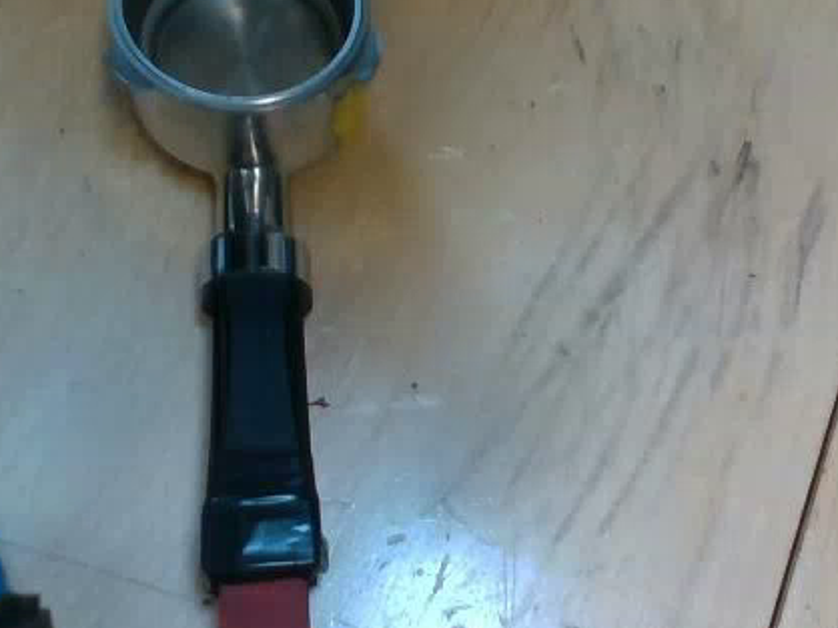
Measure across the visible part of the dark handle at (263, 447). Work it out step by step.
Physical size ≈ 7.1 cm
Edge pixels: (263, 271), (263, 578)
Size in the image = 578 − 271 = 307 px
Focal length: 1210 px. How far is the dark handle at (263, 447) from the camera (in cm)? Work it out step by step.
Depth = focal length × physical size / size in the image = 1210 × 7.1 / 307 = 28.0 cm
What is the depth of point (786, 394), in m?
0.32
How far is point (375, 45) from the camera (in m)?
0.31
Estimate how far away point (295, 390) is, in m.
0.28
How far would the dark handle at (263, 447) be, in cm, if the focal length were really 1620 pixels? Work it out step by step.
Depth = focal length × physical size / size in the image = 1620 × 7.1 / 307 = 37.5 cm
